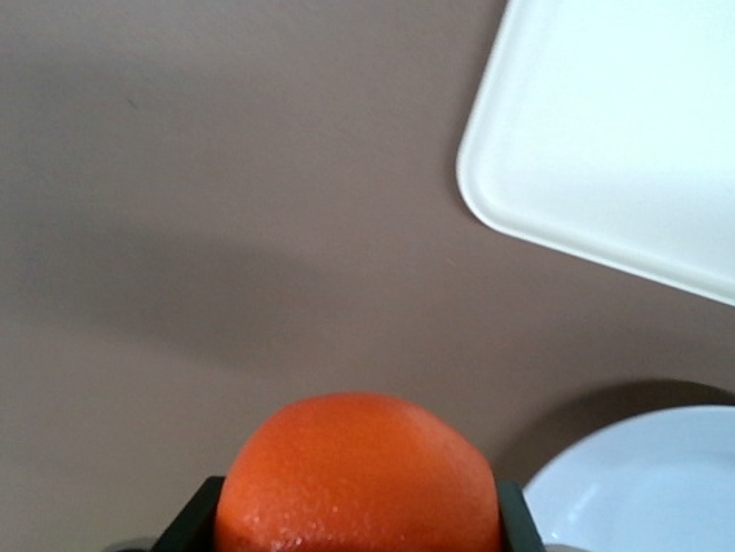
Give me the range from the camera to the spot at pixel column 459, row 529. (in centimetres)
About 11.7 cm.

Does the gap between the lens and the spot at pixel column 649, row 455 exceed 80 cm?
No.

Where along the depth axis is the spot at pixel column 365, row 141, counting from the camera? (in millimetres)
About 314 mm.

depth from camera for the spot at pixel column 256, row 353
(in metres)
About 0.362 m.

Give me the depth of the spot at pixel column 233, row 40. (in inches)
About 12.2 in.

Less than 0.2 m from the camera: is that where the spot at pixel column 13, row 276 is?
No.

